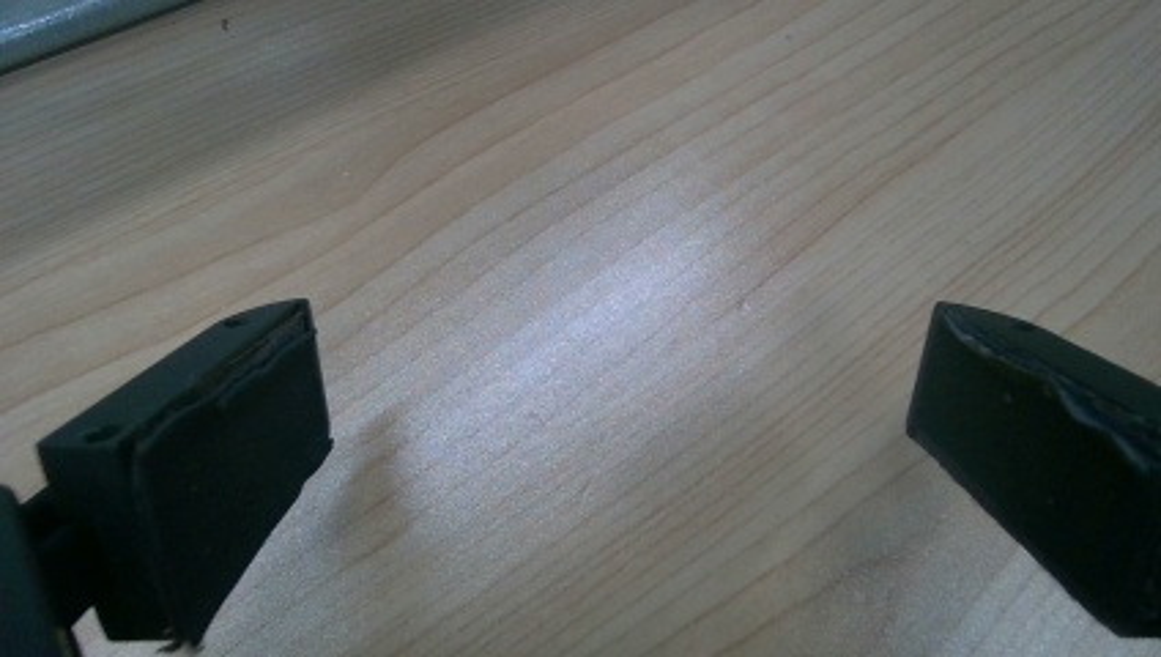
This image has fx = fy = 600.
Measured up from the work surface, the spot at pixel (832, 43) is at 0.0 centimetres.
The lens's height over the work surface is 11.3 centimetres.
